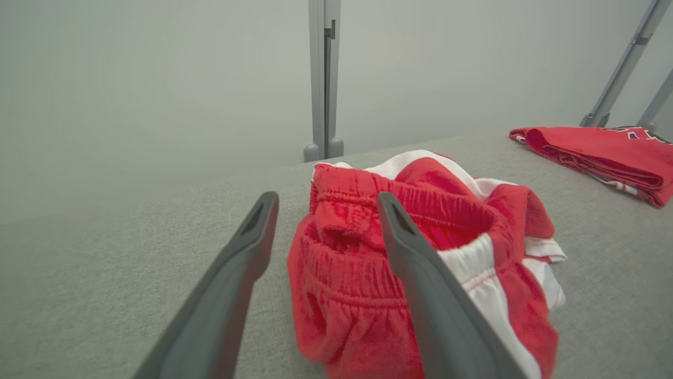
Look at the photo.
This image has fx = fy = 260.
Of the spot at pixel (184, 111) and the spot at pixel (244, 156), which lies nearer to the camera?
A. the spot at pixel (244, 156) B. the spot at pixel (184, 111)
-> B
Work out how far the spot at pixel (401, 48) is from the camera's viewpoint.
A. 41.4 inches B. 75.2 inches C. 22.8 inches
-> C
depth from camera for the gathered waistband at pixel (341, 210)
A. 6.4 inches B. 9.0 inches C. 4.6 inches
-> C
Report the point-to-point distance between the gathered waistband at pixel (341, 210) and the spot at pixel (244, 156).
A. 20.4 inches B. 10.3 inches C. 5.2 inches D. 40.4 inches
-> A
